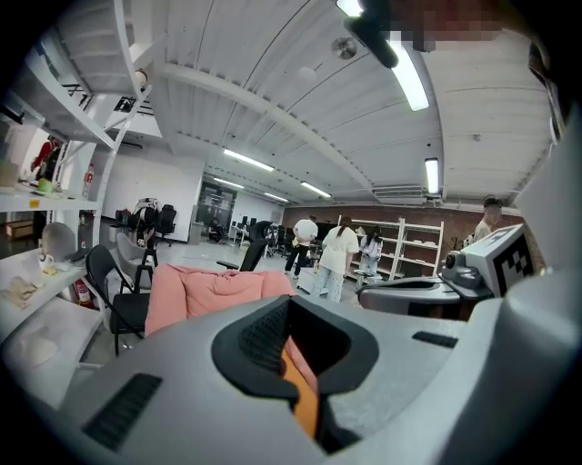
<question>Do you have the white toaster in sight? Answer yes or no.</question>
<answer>No</answer>
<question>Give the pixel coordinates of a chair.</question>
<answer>(209, 291)</answer>
